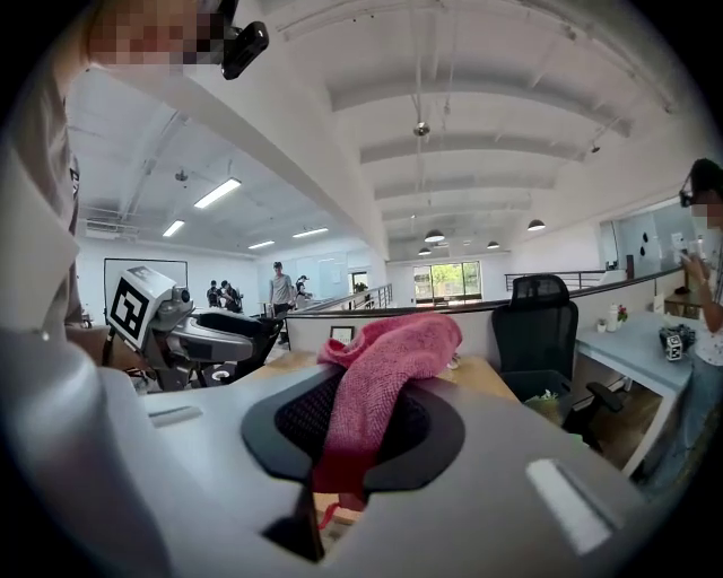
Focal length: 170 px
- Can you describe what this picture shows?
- It is a fisheye view from a gripper in a bright, open office with a high white ceiling, showing fabric in front of the gripper, desks, chairs and several people.
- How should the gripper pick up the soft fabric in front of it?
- Pinch a fold of it gently and lift slowly so that it doesn't snag or slip.
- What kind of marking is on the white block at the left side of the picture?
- It has a square black-and-white marker pattern, like a printed tracking tag.
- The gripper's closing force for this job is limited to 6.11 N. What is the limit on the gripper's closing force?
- The closing force is limited to 6.11 N.
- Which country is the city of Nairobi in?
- Kenya
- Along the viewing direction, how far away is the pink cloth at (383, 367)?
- 0.3 feet
